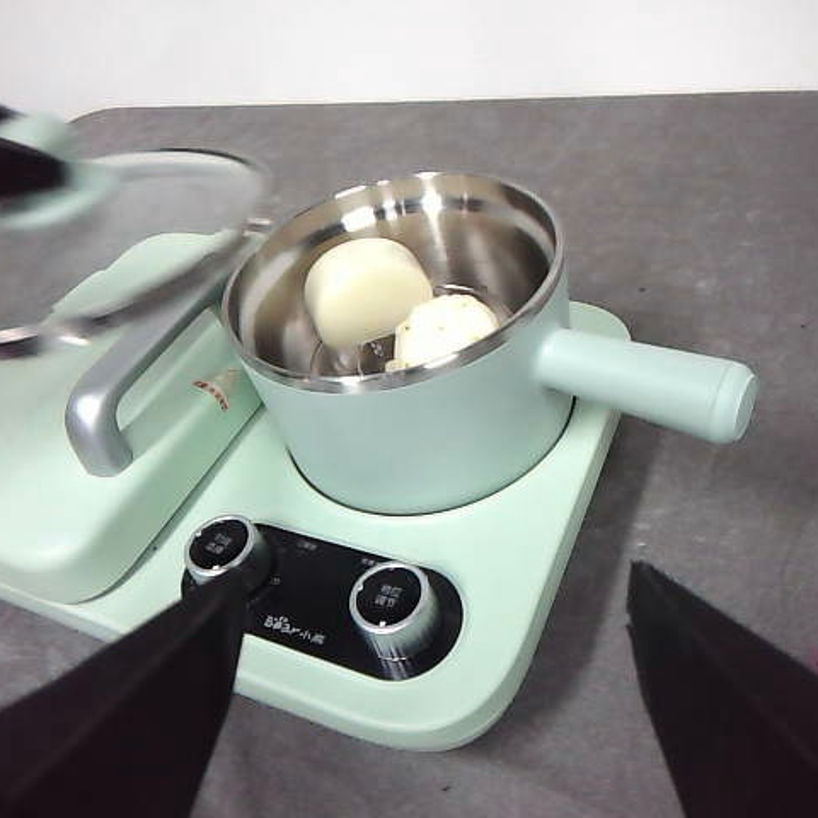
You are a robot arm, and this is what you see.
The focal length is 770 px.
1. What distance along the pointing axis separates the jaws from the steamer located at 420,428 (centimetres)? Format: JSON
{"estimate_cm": 18.2}
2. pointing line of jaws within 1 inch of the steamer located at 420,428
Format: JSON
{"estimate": false}
